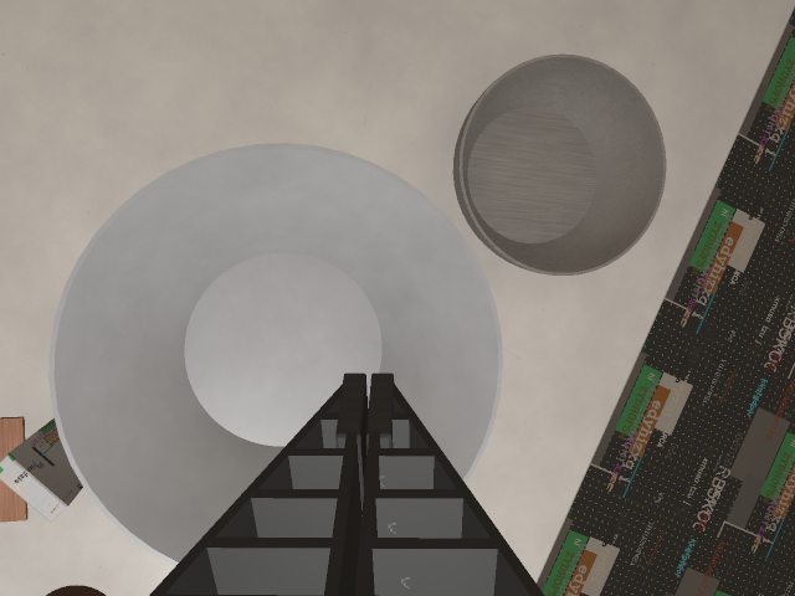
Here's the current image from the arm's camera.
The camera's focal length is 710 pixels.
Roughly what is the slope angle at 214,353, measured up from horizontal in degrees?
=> 0
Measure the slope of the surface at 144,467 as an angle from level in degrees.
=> 54
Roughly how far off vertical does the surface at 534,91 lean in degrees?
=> 31
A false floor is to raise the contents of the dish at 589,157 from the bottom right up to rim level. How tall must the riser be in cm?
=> 5.5
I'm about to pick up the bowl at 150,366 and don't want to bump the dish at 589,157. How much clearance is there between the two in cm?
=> 2.8
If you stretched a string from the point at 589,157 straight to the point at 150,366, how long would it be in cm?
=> 32.4
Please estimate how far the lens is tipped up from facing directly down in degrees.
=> 11
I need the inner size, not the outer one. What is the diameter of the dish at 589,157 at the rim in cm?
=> 13.2
